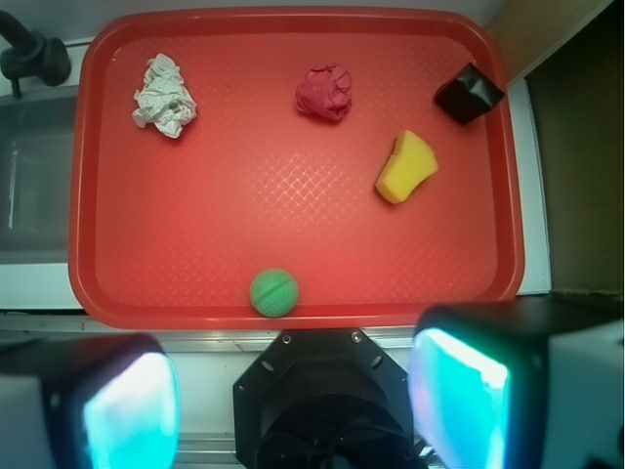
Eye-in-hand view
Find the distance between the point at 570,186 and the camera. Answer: around 27.2 cm
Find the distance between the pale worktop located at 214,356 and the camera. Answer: around 28.2 cm
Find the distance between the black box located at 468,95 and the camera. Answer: around 26.5 cm
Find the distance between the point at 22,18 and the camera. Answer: around 27.1 cm
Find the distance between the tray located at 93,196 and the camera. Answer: around 28.9 cm
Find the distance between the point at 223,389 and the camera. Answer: around 27.9 cm
